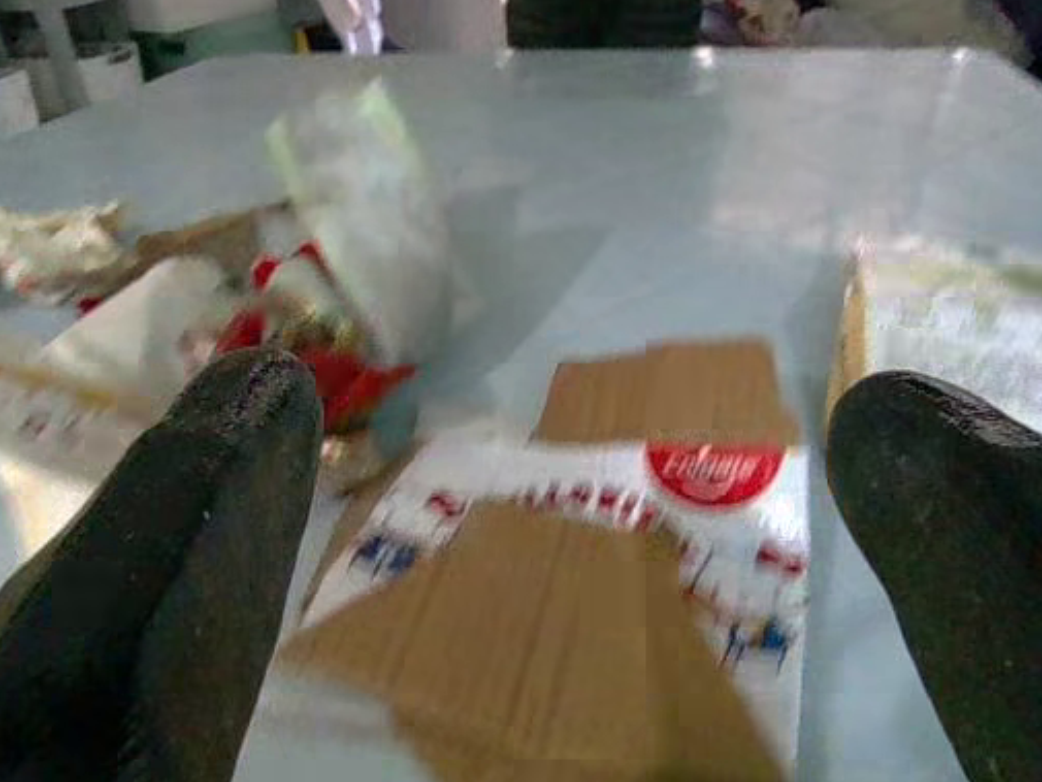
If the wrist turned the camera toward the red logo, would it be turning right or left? right
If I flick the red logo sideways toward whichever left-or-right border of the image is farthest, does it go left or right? left
